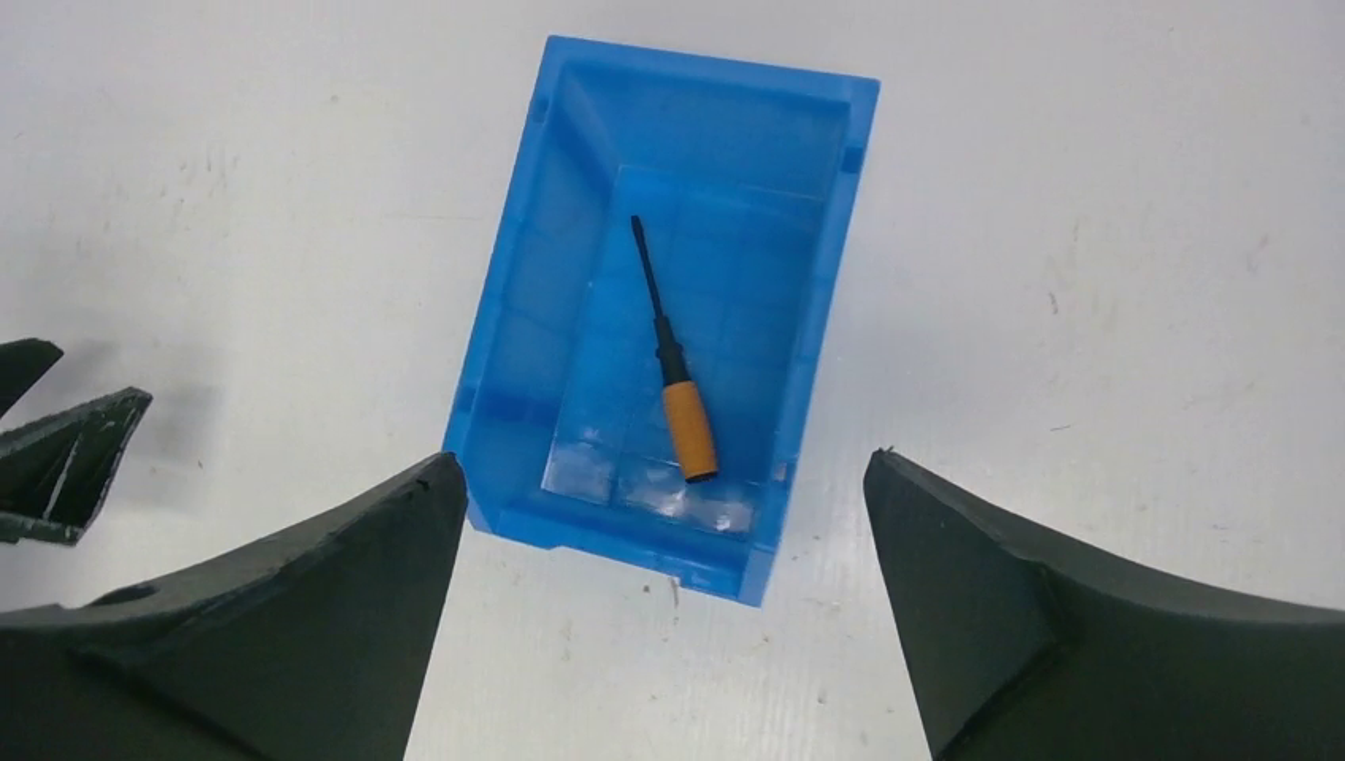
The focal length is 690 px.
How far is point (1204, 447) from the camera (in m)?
0.36
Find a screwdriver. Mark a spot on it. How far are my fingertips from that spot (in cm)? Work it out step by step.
Where the fingertips would meet: at (667, 469), depth ~ 14.9 cm
Screwdriver: at (689, 424), depth ~ 37.4 cm
Ahead = object depth - fingertip depth = 37.4 - 14.9 = 22.5 cm
Right of the fingertips ~ 1.0 cm
Down from the fingertips ~ 0.3 cm
Straight-line distance = sqrt(ahead**2 + right**2 + down**2) = sqrt(22.5**2 + 1.0**2 + 0.3**2) = 22.5 cm
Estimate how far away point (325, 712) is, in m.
0.09
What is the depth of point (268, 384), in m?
0.45
